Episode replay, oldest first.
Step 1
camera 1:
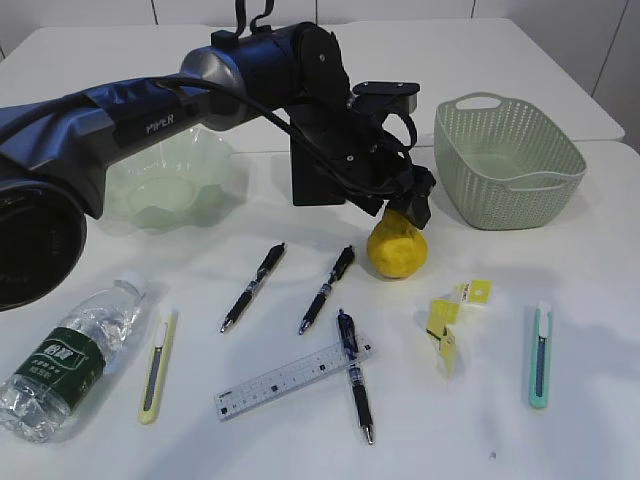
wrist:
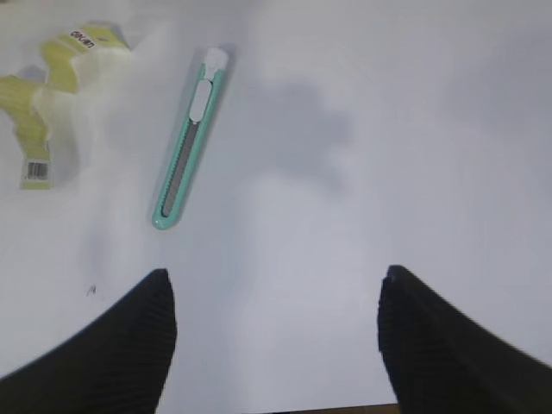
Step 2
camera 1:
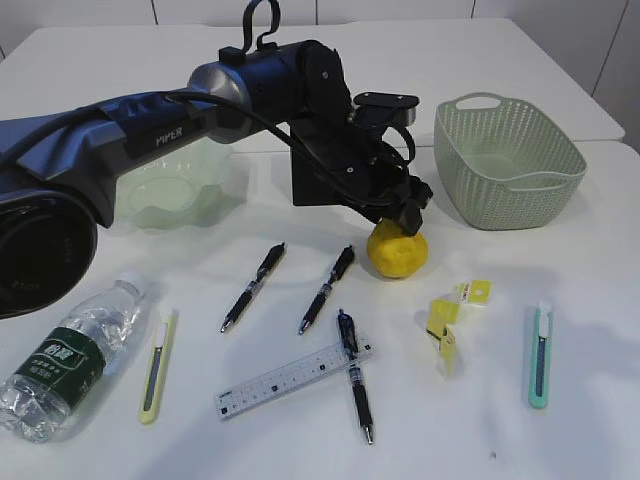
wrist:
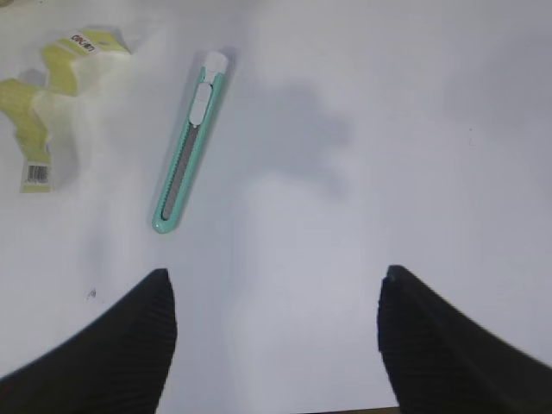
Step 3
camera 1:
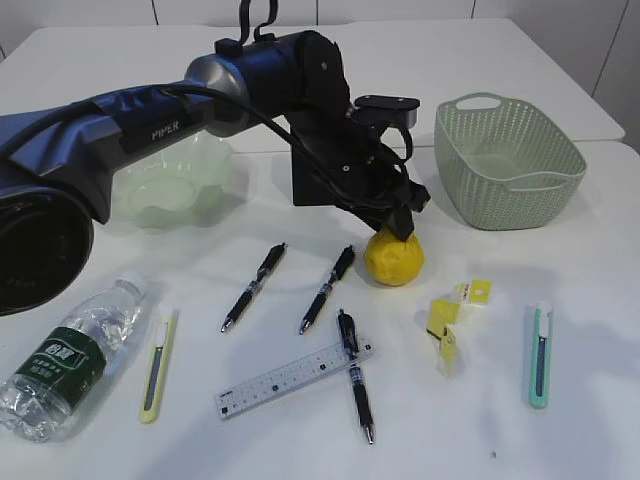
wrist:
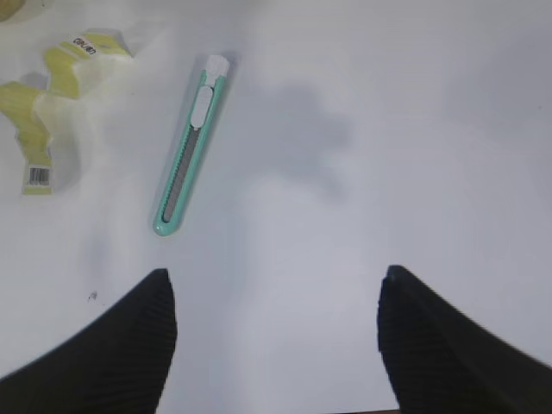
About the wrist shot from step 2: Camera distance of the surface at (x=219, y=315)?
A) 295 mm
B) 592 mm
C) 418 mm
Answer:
A
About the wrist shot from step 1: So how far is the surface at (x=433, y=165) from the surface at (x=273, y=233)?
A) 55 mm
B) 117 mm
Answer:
B
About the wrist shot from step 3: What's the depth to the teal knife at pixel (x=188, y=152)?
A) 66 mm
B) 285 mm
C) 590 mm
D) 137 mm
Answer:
B
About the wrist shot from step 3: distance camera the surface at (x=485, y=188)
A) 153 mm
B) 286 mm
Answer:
B
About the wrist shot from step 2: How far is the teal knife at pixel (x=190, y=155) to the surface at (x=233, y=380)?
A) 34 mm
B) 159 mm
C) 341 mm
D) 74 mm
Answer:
B
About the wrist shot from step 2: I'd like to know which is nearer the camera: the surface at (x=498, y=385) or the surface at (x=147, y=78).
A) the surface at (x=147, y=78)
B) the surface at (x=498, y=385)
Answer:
B
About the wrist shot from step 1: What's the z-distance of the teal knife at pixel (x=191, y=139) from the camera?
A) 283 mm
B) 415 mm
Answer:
A
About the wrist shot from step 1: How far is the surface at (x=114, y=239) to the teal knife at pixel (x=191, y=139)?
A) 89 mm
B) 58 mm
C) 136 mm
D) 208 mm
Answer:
A
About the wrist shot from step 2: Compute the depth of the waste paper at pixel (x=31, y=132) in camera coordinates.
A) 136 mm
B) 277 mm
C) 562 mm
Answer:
B
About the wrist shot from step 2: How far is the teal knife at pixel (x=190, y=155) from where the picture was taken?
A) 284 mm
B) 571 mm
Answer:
A
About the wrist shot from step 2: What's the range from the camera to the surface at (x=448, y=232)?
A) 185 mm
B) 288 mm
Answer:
B
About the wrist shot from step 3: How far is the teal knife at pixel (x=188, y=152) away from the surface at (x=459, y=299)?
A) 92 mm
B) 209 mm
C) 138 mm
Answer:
B
